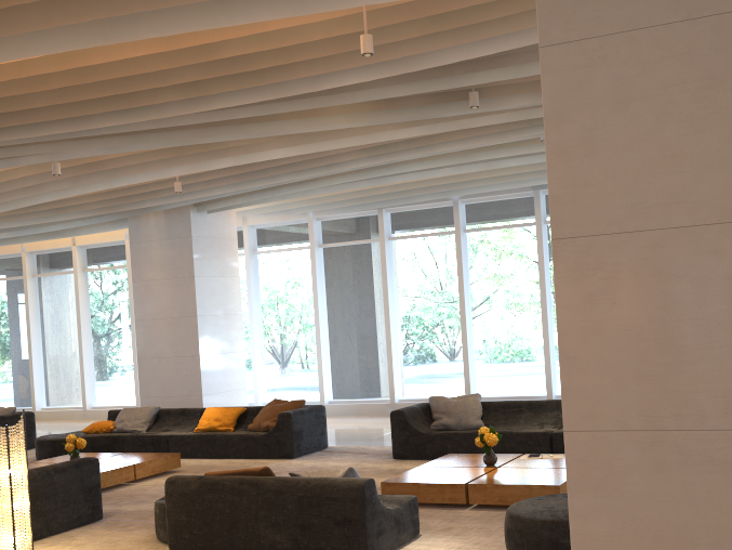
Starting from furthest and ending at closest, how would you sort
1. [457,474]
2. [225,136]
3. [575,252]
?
[225,136], [457,474], [575,252]

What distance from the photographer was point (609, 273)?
3.03 metres

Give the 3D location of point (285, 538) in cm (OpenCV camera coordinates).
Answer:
(-55, 182, 655)

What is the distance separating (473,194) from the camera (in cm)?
1562

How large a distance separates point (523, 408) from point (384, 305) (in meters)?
5.65

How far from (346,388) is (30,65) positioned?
988cm

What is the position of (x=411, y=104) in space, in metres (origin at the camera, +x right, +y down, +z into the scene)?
(0.42, -1.57, 8.93)

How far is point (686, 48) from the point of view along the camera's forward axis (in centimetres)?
294

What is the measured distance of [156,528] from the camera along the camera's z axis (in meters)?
7.49

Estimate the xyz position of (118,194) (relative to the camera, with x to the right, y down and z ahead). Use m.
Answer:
(-3.61, -1.17, 14.16)

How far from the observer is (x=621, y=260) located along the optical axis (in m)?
3.01

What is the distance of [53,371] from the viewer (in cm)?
2000

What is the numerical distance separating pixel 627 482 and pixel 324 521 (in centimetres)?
373

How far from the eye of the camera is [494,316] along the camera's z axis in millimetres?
15656

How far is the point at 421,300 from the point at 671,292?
1333 centimetres

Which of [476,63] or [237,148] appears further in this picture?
[237,148]

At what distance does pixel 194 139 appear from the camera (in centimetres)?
967

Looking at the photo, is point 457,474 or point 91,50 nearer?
point 91,50

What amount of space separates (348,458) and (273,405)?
155cm

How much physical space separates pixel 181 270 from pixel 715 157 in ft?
42.5

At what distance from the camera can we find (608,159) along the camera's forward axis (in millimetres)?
3038

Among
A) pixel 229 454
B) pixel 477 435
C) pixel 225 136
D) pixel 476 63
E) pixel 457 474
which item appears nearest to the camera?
pixel 476 63

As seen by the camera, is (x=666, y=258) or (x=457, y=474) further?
(x=457, y=474)
